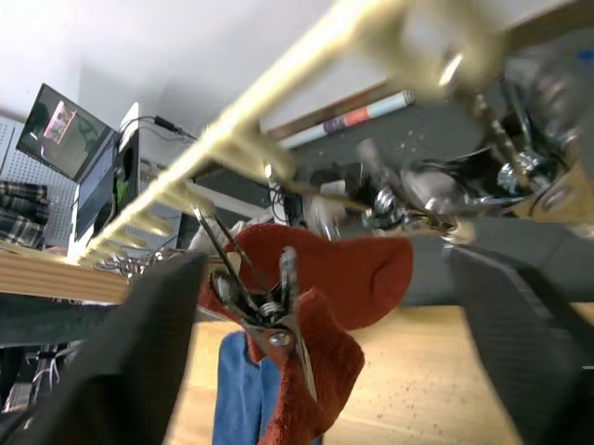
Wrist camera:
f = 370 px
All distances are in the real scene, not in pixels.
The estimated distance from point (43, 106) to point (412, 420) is 140 centimetres.
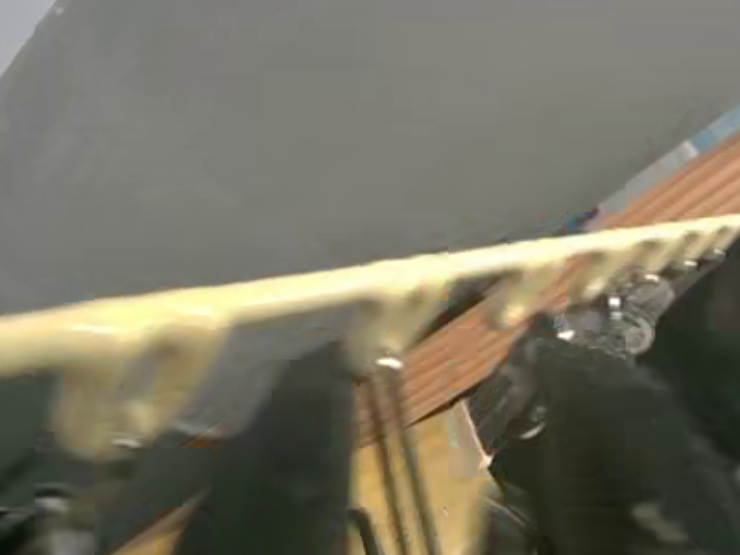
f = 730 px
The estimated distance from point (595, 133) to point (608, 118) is 2 centimetres.
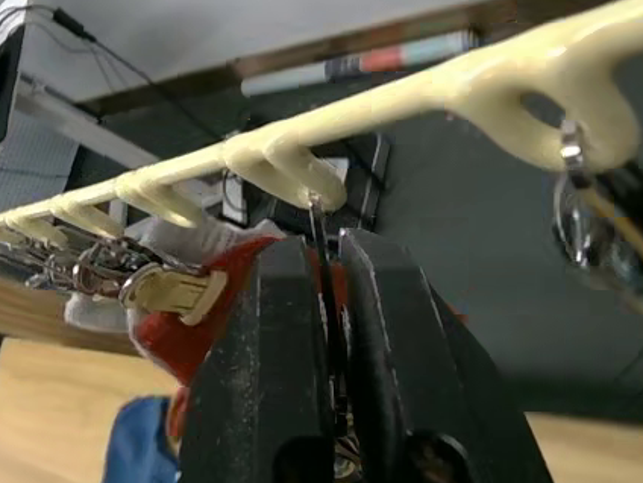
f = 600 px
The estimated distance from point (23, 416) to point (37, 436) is 3 centimetres.
